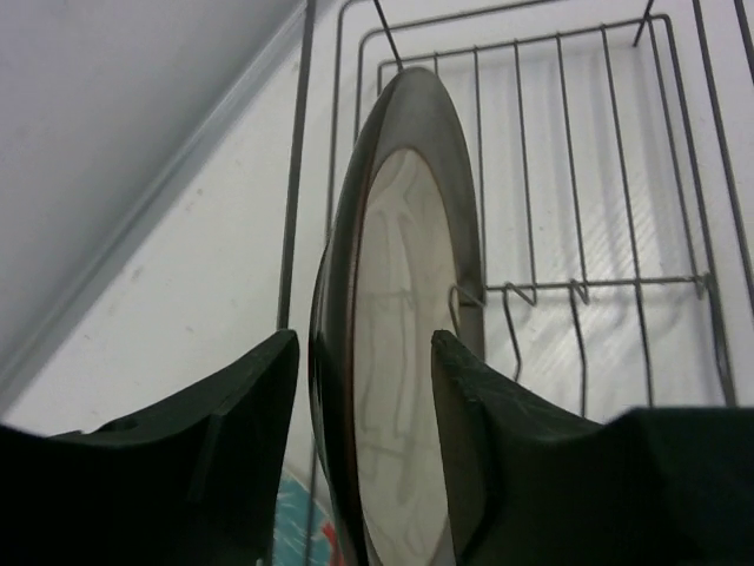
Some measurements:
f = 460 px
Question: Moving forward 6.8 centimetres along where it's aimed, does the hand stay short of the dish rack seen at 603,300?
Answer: Yes

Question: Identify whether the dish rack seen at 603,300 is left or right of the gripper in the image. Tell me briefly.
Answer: Right!

